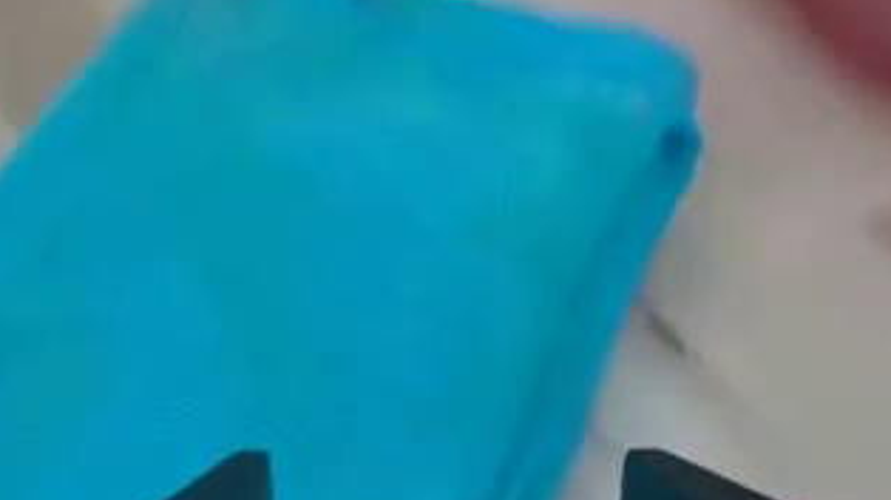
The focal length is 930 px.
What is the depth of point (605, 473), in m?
0.182
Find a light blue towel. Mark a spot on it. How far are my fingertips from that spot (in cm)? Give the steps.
Where the fingertips would meet: pixel (452, 481), depth ≈ 10.9 cm
Light blue towel: pixel (290, 257), depth ≈ 18.6 cm
Ahead = object depth − fingertip depth = 18.6 − 10.9 = 7.7 cm
Right of the fingertips ≈ -2.5 cm
Down from the fingertips ≈ -3.2 cm
Total distance = √(ahead² + right² + down²) = √(7.7² + (-2.5)² + (-3.2)²) = 8.7 cm
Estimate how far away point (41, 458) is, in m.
0.169
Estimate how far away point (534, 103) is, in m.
0.194
